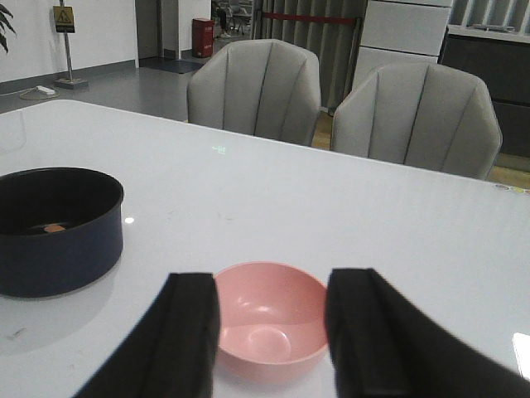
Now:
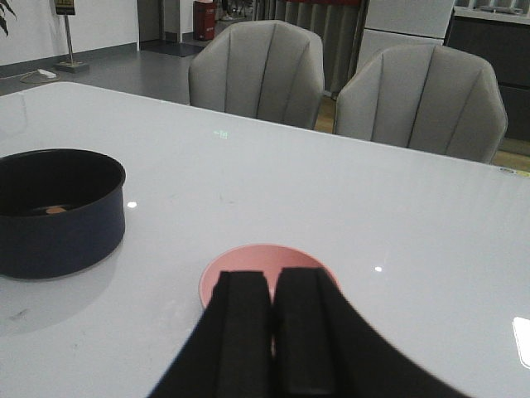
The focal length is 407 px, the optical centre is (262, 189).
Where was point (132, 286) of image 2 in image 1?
[129, 305]
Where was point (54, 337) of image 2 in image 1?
[50, 357]
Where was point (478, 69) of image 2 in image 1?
[472, 86]
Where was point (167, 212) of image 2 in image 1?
[165, 229]
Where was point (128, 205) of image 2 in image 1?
[126, 220]
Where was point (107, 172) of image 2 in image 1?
[105, 190]
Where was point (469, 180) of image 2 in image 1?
[466, 196]
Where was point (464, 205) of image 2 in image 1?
[460, 221]
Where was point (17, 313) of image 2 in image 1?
[14, 333]
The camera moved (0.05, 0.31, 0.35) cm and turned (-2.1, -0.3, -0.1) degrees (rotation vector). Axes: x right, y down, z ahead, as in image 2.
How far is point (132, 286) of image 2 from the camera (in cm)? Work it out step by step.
Match in image 1: (129, 305)
Lens distortion: small
Without the rotation = (129, 305) rotated by (2.1, 0.3, 0.1) degrees = (132, 289)
Shift in y = 289 - 286 = 3 px, too small to triangulate
Depth by eye ≈ 45.4 cm
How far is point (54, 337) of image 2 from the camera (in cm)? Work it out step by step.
Match in image 1: (50, 357)
Lens distortion: small
Without the rotation = (50, 357) rotated by (2.1, 0.3, 0.1) degrees = (55, 339)
Shift in y = 339 - 337 = 2 px, too small to triangulate
Depth by eye ≈ 38.6 cm
